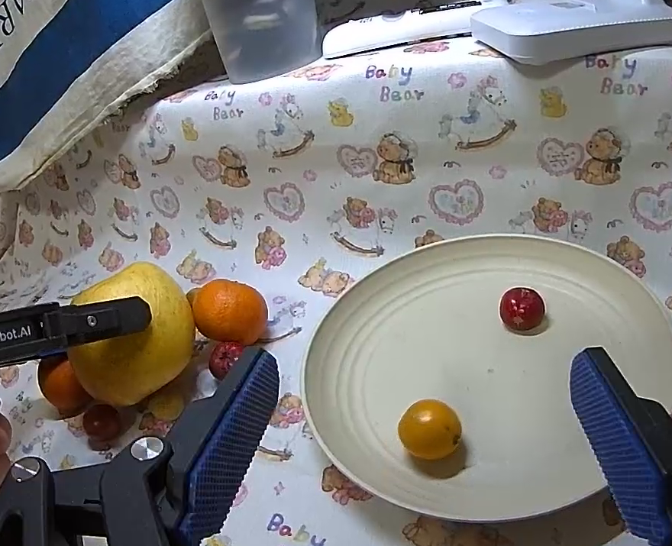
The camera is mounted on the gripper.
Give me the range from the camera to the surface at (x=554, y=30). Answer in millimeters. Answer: Roughly 197 mm.
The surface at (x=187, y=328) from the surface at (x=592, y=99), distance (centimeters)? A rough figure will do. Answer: Just about 27 cm.
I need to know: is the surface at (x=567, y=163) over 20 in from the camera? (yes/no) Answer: No.
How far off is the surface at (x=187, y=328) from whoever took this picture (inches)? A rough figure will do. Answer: I'd estimate 10 in.
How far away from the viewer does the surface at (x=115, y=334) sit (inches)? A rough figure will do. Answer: The depth is 9 in.
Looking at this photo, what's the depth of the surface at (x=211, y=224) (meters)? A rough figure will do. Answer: About 0.40 m from the camera.
